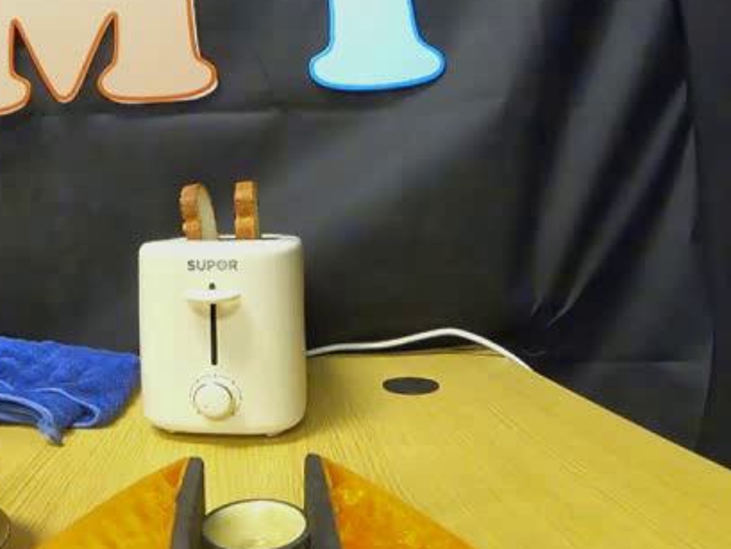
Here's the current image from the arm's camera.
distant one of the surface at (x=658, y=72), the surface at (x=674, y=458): surface at (x=658, y=72)
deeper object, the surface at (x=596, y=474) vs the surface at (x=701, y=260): surface at (x=701, y=260)
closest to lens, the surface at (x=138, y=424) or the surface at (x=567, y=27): surface at (x=138, y=424)
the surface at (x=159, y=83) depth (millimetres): 642
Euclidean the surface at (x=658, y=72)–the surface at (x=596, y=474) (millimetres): 603
